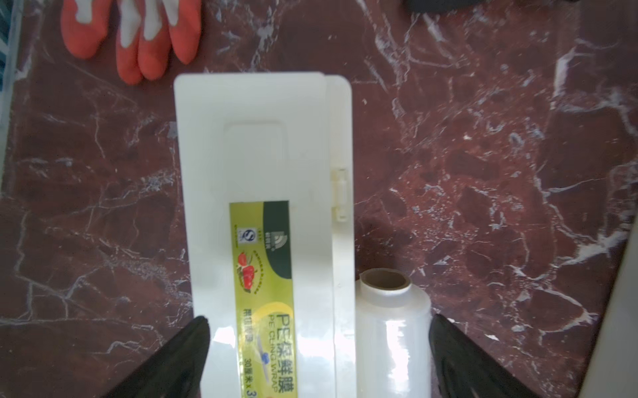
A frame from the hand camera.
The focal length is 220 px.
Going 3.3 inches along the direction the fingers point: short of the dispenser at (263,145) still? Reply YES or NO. NO
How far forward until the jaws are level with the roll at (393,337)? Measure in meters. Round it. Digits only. 0.03
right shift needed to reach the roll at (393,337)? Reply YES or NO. YES
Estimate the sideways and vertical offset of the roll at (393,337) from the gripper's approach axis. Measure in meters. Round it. right 0.05 / down 0.06
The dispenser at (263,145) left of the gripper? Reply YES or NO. YES
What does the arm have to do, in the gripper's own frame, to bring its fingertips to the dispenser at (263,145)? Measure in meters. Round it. left 0.03 / up 0.06 / forward 0.05
